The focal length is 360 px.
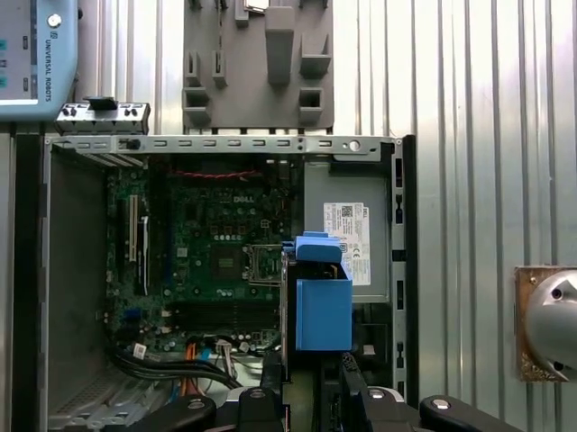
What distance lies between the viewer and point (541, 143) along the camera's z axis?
1.647 ft

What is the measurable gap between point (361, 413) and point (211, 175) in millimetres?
259

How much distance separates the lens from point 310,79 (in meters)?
0.492

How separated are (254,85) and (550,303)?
48.5cm

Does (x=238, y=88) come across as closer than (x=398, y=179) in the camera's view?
No

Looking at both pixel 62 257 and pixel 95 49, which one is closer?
pixel 62 257

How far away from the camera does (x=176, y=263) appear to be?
0.468 m

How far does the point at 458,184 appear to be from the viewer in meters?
0.497

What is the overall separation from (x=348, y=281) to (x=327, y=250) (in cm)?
1.4

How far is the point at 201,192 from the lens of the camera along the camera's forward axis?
471 mm

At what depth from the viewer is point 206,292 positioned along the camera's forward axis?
46.6cm

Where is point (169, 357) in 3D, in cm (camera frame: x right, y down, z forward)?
(-14.8, 17.2, 44.1)

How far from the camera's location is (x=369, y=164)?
0.335m

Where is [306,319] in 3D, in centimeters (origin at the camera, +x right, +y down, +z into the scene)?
(0.6, 3.6, 12.8)

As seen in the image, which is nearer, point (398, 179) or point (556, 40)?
point (398, 179)

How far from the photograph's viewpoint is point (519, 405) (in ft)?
1.616

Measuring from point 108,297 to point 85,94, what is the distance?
28.0 cm
